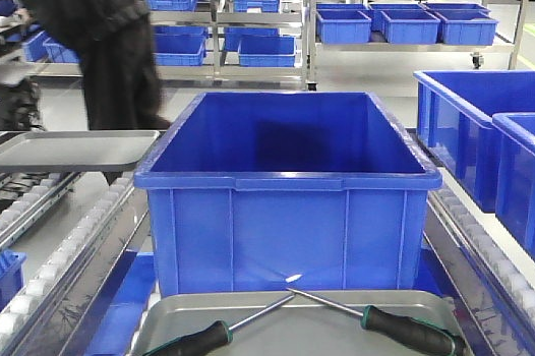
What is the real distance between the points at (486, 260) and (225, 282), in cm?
39.3
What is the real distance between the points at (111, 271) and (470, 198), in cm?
61.5
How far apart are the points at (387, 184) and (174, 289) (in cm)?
29.1
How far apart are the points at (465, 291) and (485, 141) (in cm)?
32.0
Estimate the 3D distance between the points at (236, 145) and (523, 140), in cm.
55.4
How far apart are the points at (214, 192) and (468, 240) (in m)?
0.45
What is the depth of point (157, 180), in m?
0.56
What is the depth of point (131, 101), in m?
1.83
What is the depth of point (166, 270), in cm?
61.3
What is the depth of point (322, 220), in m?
0.60
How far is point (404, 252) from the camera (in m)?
0.60
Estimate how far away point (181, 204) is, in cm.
58.4
